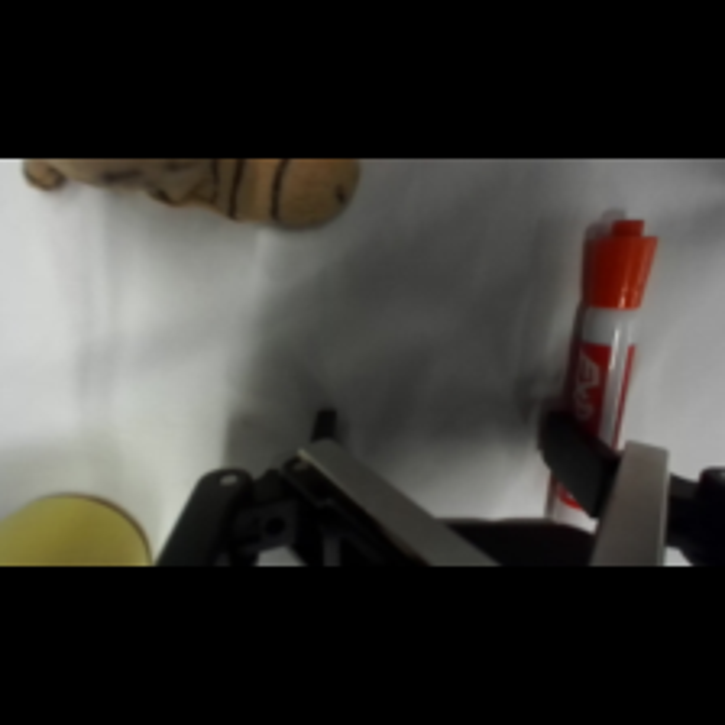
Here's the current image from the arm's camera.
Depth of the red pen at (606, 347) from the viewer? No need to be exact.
133 mm
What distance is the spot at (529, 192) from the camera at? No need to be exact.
132 mm
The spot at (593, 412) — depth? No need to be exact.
132 mm
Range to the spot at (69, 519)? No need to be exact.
139 mm
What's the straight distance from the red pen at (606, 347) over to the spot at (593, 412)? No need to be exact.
23 mm
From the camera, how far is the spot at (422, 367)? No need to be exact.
145 mm
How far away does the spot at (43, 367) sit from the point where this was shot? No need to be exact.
136 mm
